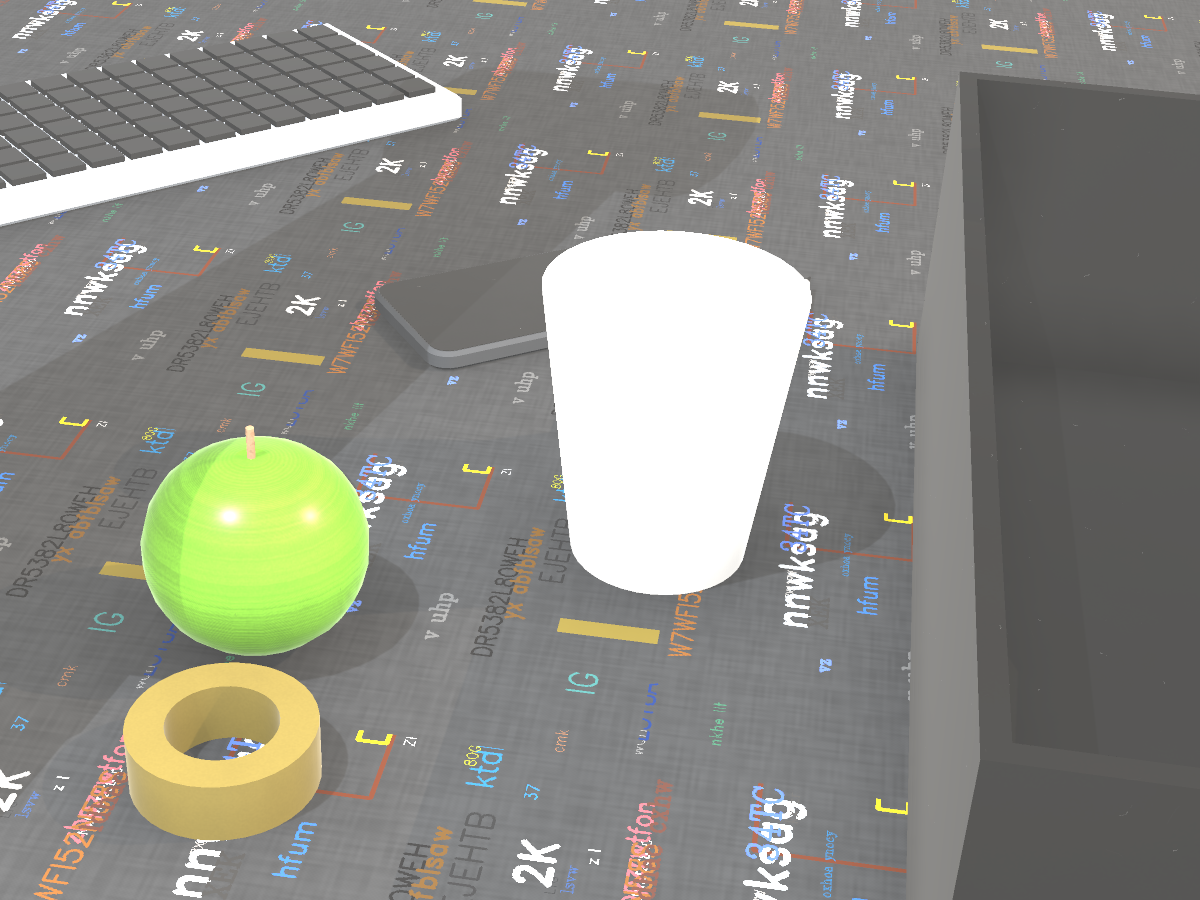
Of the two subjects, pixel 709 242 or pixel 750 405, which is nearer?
pixel 750 405

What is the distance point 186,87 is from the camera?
0.938 m

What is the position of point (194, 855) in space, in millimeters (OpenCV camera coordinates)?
(-109, 109, 505)

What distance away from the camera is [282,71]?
966 mm

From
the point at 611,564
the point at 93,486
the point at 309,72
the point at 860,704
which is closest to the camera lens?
the point at 860,704

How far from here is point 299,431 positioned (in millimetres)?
694

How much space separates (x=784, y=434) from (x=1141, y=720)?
191 millimetres

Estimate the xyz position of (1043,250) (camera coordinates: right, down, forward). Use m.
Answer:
(0.173, -0.078, 0.733)

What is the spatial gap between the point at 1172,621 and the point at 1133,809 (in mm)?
256

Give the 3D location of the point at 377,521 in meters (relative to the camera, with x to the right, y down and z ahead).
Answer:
(-0.077, 0.025, 0.646)

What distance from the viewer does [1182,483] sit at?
0.686 m

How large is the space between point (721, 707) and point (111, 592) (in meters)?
0.200

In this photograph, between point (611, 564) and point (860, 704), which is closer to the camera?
point (860, 704)

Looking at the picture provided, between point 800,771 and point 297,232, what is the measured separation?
40.1 cm

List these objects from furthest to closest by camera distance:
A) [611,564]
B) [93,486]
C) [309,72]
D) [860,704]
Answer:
1. [309,72]
2. [93,486]
3. [611,564]
4. [860,704]

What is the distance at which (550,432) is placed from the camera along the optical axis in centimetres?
70.2

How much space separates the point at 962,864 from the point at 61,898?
241 millimetres

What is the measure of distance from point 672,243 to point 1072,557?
0.571ft

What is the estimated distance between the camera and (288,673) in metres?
0.573

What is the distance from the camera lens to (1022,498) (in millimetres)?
672

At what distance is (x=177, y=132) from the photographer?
888mm

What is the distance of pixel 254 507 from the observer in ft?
1.786
